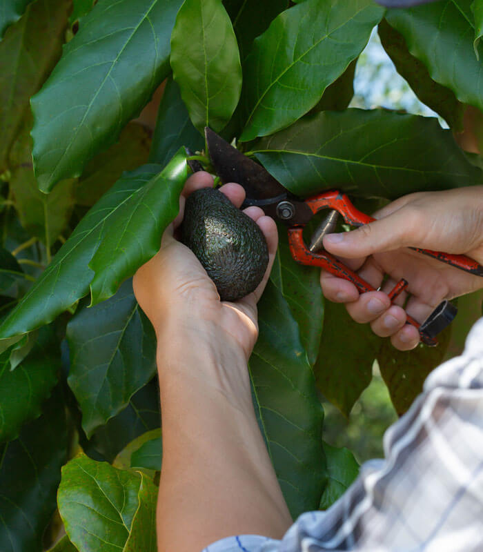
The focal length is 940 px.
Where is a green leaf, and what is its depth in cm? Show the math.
Location: (288, 403)
Edge pixels: (269, 281), (306, 509)
Size in pixels = √((306 − 269)² + (509 − 281)²) = 231 px
Actual size ≈ 18.5 cm
Depth = focal length × actual size / size in pixels = 940 × 18.5 / 231 = 75.3 cm
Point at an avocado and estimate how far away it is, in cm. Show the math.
Location: (225, 243)
Edge pixels: (196, 190), (251, 291)
Size in pixels = √((251 − 196)² + (291 − 190)²) = 115 px
Actual size ≈ 8.8 cm
Depth = focal length × actual size / size in pixels = 940 × 8.8 / 115 = 71.9 cm
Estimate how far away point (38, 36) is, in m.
0.923
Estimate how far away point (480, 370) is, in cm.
49.6
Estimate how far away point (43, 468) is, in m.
0.849
